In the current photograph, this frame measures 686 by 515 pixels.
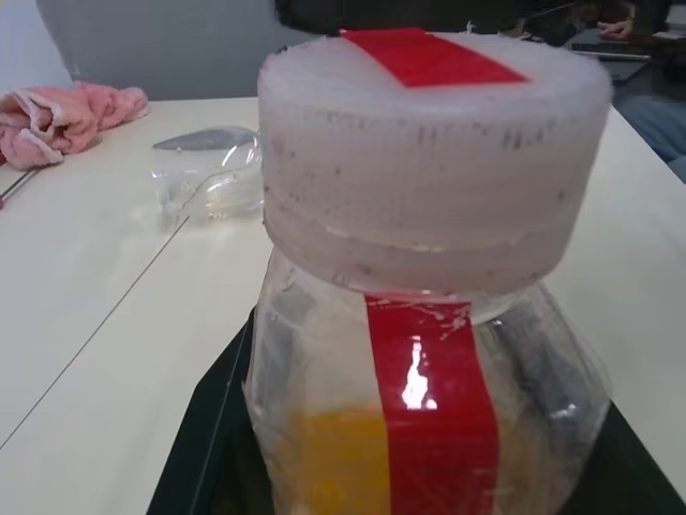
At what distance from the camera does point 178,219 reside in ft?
1.213

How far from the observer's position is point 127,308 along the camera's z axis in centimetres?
28.3

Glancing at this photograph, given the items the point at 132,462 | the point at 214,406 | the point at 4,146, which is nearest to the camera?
the point at 214,406

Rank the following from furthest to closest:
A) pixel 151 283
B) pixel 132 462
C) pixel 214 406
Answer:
pixel 151 283 → pixel 132 462 → pixel 214 406

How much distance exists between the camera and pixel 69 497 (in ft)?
0.605

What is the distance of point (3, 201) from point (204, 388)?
19.73 inches

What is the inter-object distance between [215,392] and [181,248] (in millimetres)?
292

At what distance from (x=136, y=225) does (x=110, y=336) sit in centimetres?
13.5

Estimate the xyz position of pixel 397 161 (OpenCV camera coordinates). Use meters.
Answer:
(0.009, -0.016, 0.069)

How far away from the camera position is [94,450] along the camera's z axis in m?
0.202

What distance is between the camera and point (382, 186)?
0.071 metres

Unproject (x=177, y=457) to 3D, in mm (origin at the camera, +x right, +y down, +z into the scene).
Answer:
(-23, 27, 58)

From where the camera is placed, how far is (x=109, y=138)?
558 mm

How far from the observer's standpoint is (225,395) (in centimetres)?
6.4

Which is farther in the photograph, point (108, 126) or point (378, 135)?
point (108, 126)

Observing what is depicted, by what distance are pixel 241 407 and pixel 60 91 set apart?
0.653 m

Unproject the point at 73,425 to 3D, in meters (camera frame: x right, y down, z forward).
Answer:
(-0.139, 0.084, 0.214)

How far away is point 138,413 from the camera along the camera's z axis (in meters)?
0.216

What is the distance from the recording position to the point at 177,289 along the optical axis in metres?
0.295

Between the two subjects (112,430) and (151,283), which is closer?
(112,430)

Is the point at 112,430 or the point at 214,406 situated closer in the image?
the point at 214,406

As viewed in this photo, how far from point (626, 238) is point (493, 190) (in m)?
0.288

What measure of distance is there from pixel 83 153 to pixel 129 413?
1.410 ft
